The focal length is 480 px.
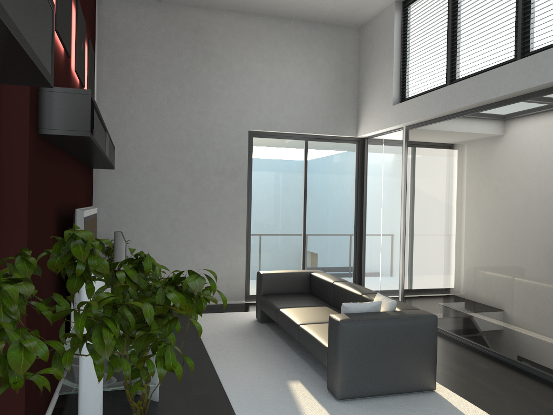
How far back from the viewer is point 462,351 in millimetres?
5226

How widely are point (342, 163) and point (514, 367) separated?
4.23 m

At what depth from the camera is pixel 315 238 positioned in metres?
7.93

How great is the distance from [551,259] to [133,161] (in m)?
5.41

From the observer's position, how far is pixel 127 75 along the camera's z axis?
6.94m

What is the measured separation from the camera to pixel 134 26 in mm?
6951

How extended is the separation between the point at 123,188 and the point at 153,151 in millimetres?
693

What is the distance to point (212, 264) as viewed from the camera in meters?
7.33

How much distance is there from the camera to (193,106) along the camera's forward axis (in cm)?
721

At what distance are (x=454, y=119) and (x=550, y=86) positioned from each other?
4.66 feet

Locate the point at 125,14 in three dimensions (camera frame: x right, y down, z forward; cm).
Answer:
(-219, -278, 691)

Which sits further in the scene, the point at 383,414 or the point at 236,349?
the point at 236,349

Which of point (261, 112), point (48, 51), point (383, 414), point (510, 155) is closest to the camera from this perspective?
point (48, 51)

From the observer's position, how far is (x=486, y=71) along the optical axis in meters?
5.25

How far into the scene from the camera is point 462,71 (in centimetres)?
560

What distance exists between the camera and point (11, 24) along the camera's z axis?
3.75 feet

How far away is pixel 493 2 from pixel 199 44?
406cm

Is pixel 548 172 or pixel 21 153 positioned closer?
pixel 21 153

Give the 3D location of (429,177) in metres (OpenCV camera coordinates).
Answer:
(1.99, -0.39, 6.25)

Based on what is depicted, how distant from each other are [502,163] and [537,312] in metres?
1.52

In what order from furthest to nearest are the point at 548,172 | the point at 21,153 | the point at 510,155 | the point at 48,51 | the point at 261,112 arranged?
1. the point at 261,112
2. the point at 510,155
3. the point at 548,172
4. the point at 21,153
5. the point at 48,51

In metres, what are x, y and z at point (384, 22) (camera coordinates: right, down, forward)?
(1.61, -2.75, 7.13)

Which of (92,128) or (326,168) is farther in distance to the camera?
(326,168)
